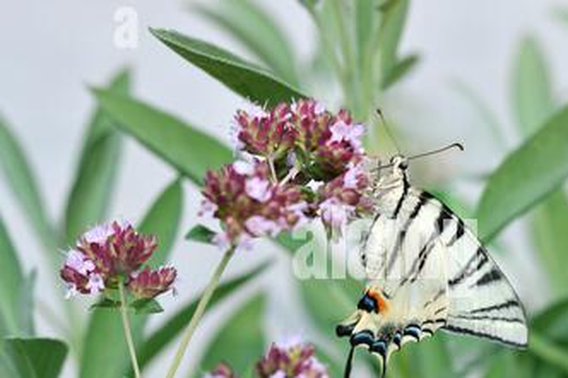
- Ignore everything else; how wide is the flowering herb sprig located at (288, 173), in millimetres?
- Roughly 32 millimeters.
- Please, the length of the flower head located at (115, 262), in millimetres?
- Around 20 millimeters long.
- Is it the flower head located at (115, 262) or the pointed leaf located at (94, 170) that's closer to the camera?
- The flower head, by the look of it.
